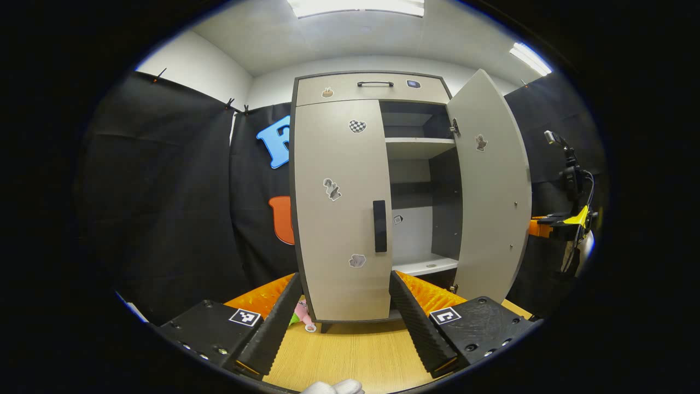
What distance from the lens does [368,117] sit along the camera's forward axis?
0.431 metres

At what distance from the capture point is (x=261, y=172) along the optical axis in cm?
85.3

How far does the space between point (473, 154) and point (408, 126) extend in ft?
1.083

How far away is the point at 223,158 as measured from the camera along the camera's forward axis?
2.467ft

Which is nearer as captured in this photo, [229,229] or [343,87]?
[343,87]

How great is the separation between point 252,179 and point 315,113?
62.3cm

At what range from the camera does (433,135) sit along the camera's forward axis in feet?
1.815

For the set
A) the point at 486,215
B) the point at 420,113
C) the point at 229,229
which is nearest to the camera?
the point at 486,215

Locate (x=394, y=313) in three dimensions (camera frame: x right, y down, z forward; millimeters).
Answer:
(154, 430, 455)

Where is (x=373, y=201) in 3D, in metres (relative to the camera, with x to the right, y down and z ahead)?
(0.064, 0.003, 0.429)

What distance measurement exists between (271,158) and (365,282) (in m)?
0.807

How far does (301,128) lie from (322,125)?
5.9 centimetres

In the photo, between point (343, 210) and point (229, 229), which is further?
point (229, 229)

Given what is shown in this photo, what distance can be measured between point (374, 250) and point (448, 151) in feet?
1.391

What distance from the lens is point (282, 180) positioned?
33.73 inches

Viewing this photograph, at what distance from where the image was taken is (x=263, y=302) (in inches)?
3.46

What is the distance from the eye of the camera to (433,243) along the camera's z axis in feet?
2.040

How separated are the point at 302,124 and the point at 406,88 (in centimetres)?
34.7

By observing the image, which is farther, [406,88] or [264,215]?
[264,215]

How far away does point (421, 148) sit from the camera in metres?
0.486

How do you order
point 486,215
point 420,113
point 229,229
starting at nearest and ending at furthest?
point 486,215 → point 420,113 → point 229,229

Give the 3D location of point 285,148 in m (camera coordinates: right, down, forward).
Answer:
(-0.334, -0.310, 0.854)

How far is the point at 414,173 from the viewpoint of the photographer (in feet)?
2.106
